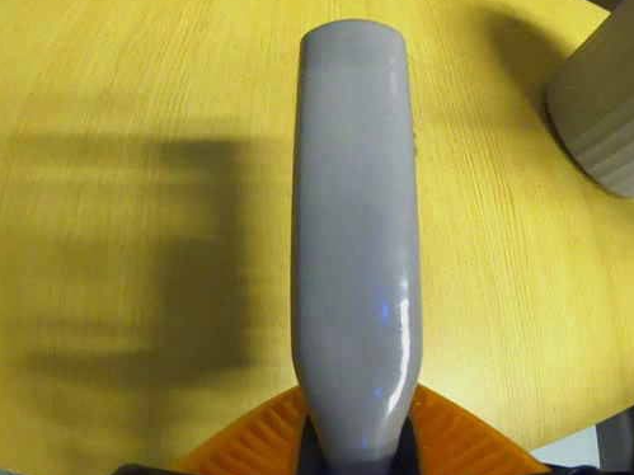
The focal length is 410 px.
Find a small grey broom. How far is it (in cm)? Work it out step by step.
Pixel: (356, 220)
Endpoints: (292, 335), (421, 335)
Size in pixels = 421 - 292 = 129 px
Real size: about 3.2 cm
Distance from the camera = focal length * real size / size in pixels = 410 * 3.2 / 129 = 10.2 cm
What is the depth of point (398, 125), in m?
0.111
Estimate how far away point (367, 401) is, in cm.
8.7
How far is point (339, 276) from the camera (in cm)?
9.7
